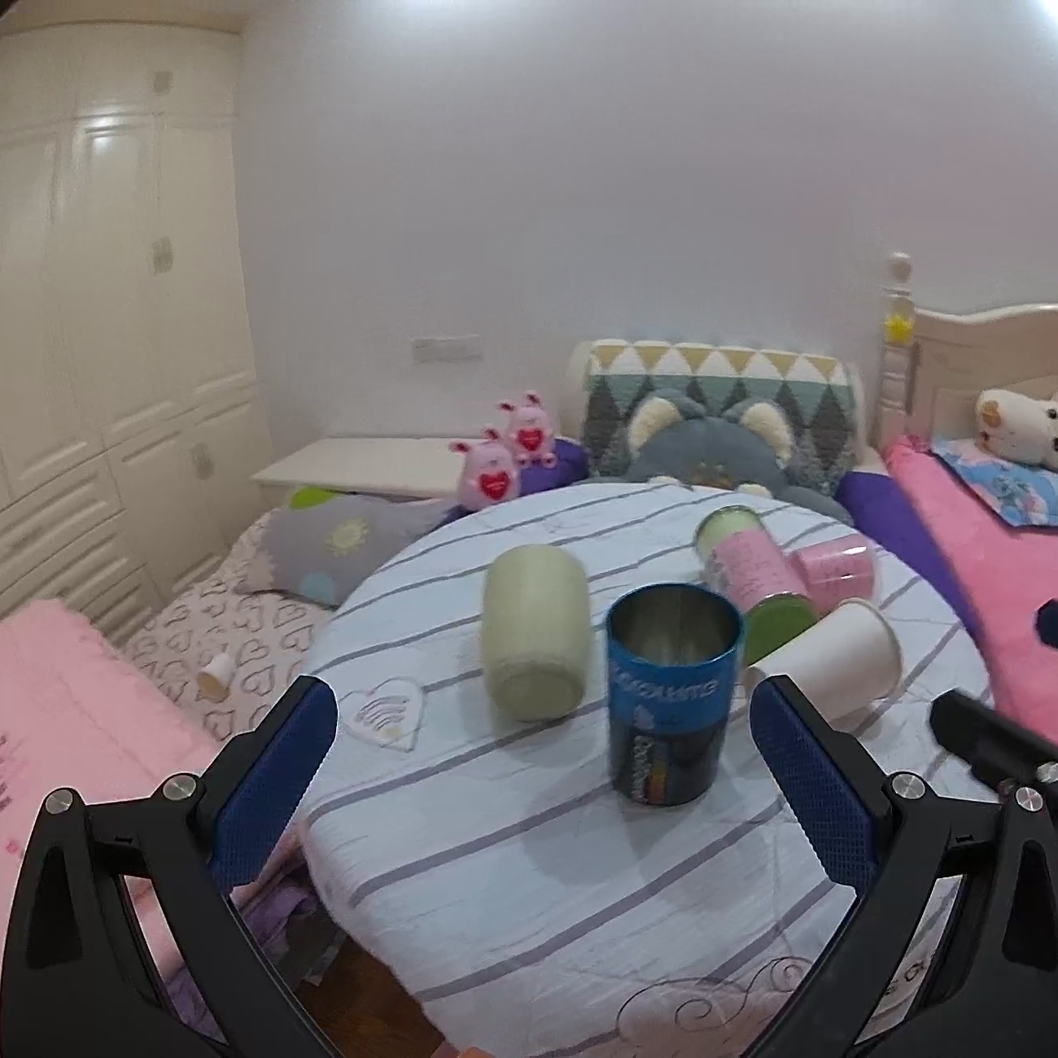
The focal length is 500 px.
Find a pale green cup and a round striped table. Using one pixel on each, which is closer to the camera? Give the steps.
Pale green cup: at (535, 652), depth ≈ 28.0 cm
Round striped table: at (535, 880), depth ≈ 20.5 cm
Depths: 20.5 < 28.0
Closer: round striped table
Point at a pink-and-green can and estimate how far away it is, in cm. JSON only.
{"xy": [755, 583], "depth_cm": 31.9}
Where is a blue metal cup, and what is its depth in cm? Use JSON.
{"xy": [670, 697], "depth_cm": 20.0}
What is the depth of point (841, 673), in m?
0.24
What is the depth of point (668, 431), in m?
1.03
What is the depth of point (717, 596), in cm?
23.2
